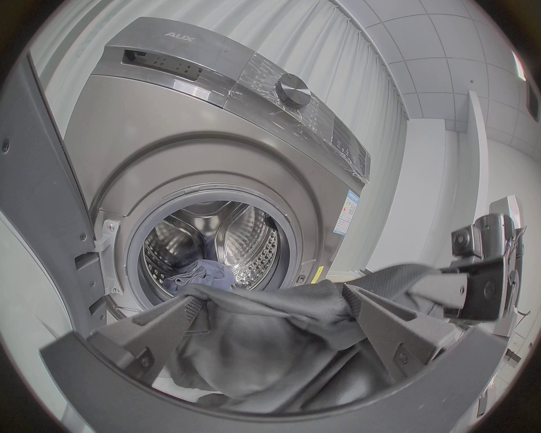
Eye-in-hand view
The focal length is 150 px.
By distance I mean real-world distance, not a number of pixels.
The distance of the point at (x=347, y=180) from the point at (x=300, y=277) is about 25.2 centimeters.
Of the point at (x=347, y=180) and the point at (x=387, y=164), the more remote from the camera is the point at (x=387, y=164).
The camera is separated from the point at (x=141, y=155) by 13.2 centimeters.
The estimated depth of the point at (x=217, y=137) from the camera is 16.9 centimeters.
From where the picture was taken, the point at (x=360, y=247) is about 174.3 centimeters away.
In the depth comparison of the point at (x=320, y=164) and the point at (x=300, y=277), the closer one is the point at (x=320, y=164).
